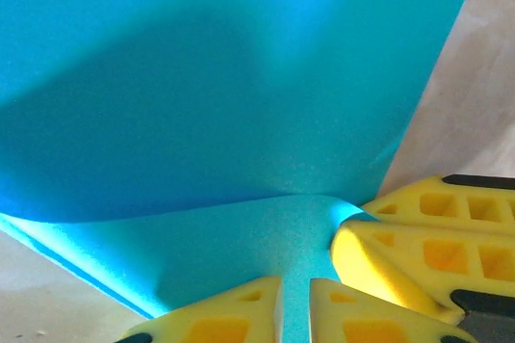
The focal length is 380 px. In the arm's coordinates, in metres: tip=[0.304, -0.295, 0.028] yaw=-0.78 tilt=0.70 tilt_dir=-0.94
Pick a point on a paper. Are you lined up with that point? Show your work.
Paper: pixel (232, 67)
Going straight down, the gripper lands at: (275, 274)
Error right in the image ~ -0.006 m
Error up in the image ~ 0.056 m
Image right, in the arm's axes = (cos(yaw), sin(yaw)) = (cos(-0.78), sin(-0.78)) = (0.711, -0.703)
Image up, in the arm's axes = (-sin(yaw), cos(yaw)) = (0.703, 0.711)
Move = error right * image right + error up * image up = -0.006 * (0.711, -0.703) + 0.056 * (0.703, 0.711) = (0.035, 0.044) m
Goal = tip + move = (0.304, -0.295) + (0.035, 0.044) = (0.339, -0.251) m
Length of the move = sqrt(0.035**2 + 0.044**2) = 0.056 m
Lined up (within 0.02 m)? 0.056 >= 0.02, so no
